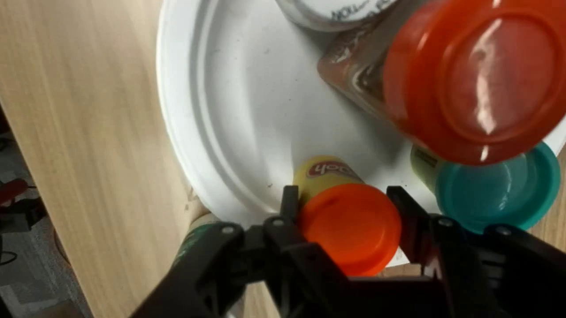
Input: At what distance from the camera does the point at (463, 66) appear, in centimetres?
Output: approximately 7 centimetres
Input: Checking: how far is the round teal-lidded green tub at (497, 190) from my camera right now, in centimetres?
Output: approximately 14 centimetres
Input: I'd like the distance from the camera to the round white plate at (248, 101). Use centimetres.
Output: approximately 18 centimetres
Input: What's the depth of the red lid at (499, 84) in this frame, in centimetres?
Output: approximately 7 centimetres
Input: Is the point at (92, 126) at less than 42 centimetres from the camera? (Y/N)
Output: Y
